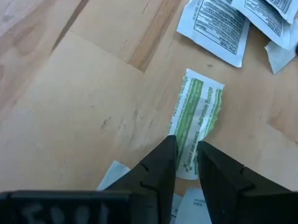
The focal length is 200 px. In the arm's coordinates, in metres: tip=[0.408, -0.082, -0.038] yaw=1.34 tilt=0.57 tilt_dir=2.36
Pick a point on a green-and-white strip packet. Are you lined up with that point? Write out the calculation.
Green-and-white strip packet: pixel (200, 108)
Where the gripper would land: (183, 148)
Offset right in the image: about 0.008 m
Offset up in the image: about 0.021 m
Image right, in the arm's axes = (cos(yaw), sin(yaw)) = (cos(1.34), sin(1.34)) = (0.229, 0.973)
Image up, in the arm's axes = (-sin(yaw), cos(yaw)) = (-0.973, 0.229)
Move = offset right * image right + offset up * image up = 0.008 * (0.229, 0.973) + 0.021 * (-0.973, 0.229) = (-0.019, 0.013) m
Target = tip + move = (0.408, -0.082) + (-0.019, 0.013) = (0.389, -0.069) m
Distance to move = sqrt((-0.019)^2 + 0.013^2) = 0.023 m
Lined up (within 0.02 m)? 0.023 >= 0.02, so no
